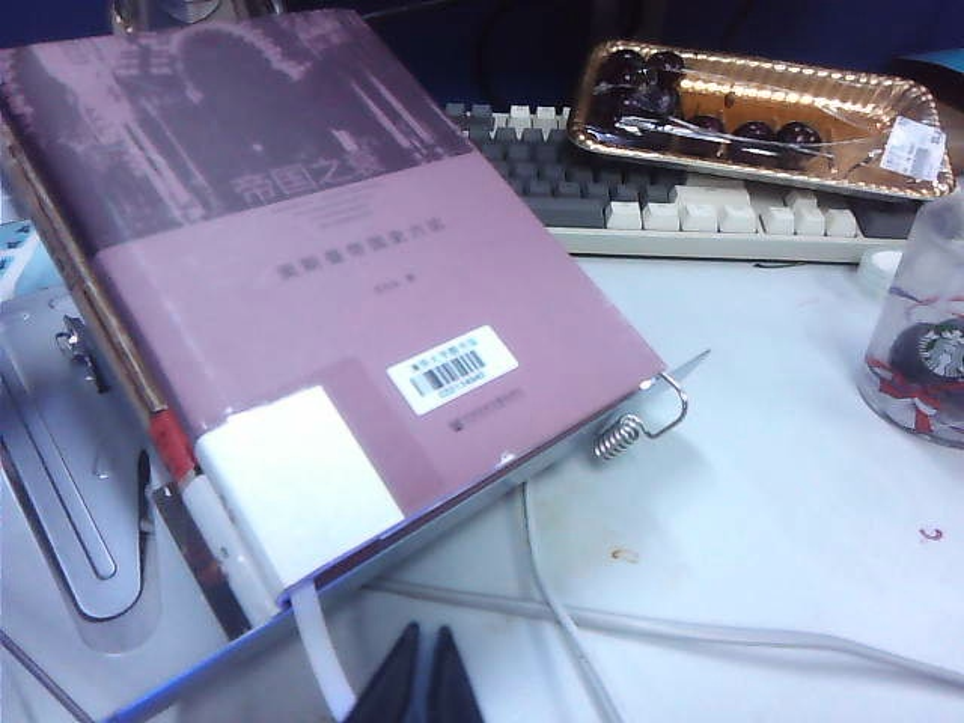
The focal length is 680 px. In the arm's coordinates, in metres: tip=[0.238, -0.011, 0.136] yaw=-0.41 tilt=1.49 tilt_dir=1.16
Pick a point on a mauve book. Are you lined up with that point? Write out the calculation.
Mauve book: pixel (303, 288)
Going straight down, the gripper lands: below the image
Offset right in the image ≈ -0.053 m
Offset up in the image ≈ 0.134 m
Image right, in the arm's axes = (cos(yaw), sin(yaw)) = (cos(-0.41), sin(-0.41)) = (0.917, -0.399)
Image up, in the arm's axes = (-sin(yaw), cos(yaw)) = (0.399, 0.917)
Move = offset right * image right + offset up * image up = -0.053 * (0.917, -0.399) + 0.134 * (0.399, 0.917) = (0.005, 0.144) m
New position = tip + move = (0.238, -0.011) + (0.005, 0.144) = (0.243, 0.133) m
Length of the move = sqrt(0.005^2 + 0.144^2) = 0.144 m
Lined up (within 0.02 m)? 0.144 >= 0.02, so no
